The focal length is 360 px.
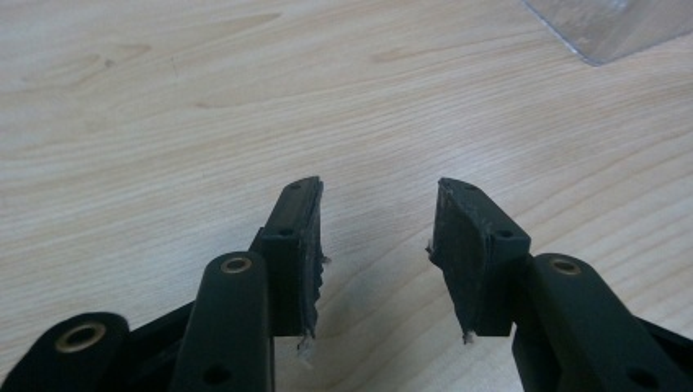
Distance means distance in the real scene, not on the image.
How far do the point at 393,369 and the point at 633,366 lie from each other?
8.1 centimetres

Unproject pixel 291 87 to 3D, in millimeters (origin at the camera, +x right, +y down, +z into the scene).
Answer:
(-27, -54, 176)

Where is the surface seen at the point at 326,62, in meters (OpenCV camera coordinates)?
(-0.011, -0.069, 0.184)

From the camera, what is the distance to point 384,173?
0.15m

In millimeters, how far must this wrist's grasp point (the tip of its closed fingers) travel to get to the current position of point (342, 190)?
40

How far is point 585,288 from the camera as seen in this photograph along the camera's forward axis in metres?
0.06

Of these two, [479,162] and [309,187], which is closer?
[309,187]

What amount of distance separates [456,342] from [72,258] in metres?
0.14

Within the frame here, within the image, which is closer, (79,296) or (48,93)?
(79,296)

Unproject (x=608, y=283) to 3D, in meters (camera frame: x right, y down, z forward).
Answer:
(0.098, 0.033, 0.132)

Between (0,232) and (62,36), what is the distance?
4.51 inches

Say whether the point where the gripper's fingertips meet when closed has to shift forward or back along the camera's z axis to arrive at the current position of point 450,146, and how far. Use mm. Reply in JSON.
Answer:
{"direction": "forward", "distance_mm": 49}

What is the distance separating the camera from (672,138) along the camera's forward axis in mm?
164

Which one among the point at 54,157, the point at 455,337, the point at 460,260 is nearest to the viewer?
the point at 460,260

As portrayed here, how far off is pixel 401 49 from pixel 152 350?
0.18 metres

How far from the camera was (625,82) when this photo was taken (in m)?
0.18

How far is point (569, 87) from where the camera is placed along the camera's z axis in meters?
0.18

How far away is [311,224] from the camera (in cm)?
8.7

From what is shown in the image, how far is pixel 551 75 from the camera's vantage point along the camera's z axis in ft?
0.60

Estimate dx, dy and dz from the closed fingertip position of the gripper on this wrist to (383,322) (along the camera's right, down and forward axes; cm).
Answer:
(0.3, 4.3, 1.3)

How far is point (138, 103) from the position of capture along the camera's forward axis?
0.557ft

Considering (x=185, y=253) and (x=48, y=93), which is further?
(x=48, y=93)

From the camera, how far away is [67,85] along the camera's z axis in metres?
0.17

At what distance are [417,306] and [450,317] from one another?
0.01 meters

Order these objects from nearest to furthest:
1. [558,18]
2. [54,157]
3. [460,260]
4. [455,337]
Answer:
1. [460,260]
2. [455,337]
3. [54,157]
4. [558,18]

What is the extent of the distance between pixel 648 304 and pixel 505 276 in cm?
9.6

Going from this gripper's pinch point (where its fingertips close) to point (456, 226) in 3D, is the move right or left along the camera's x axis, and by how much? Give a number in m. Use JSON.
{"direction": "right", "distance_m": 0.018}
